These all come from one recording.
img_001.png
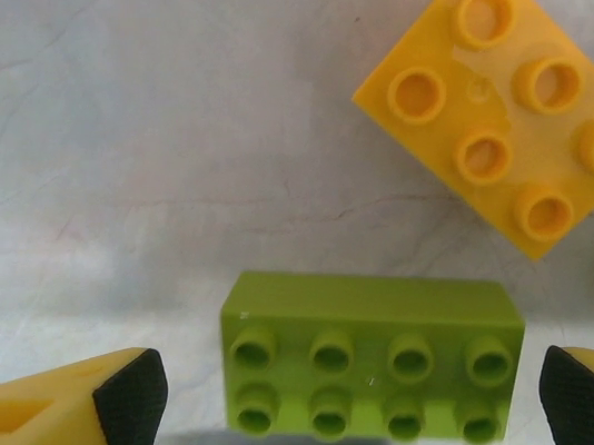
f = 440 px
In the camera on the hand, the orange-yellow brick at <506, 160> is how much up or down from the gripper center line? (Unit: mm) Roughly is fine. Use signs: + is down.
-46
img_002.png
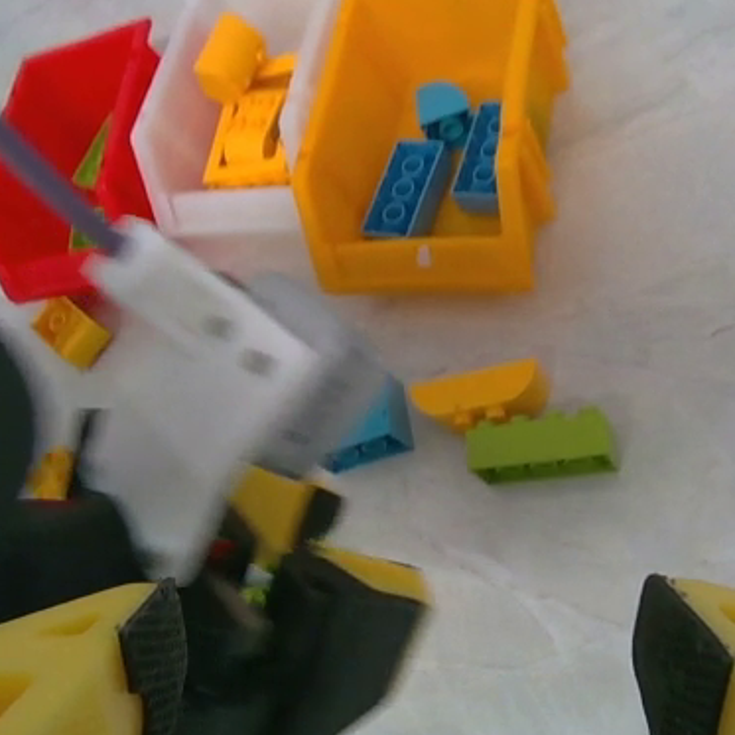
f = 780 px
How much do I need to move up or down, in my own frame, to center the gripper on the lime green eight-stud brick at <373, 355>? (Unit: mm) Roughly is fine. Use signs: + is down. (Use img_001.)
-4
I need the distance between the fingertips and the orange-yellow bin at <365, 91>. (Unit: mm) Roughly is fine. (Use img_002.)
399
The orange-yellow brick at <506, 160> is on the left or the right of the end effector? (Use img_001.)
right
